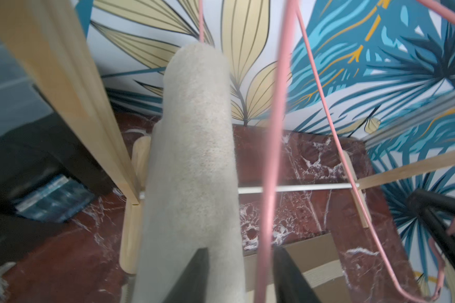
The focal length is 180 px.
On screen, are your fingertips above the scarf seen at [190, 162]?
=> No.
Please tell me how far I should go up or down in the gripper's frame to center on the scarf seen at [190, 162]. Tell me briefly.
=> That's 1.0 inches up, gripper frame.
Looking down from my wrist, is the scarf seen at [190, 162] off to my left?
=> yes
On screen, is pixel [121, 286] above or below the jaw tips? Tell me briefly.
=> In the camera image, pixel [121, 286] is below the jaw tips.
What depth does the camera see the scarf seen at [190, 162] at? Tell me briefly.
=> Somewhere near 5.1 inches.
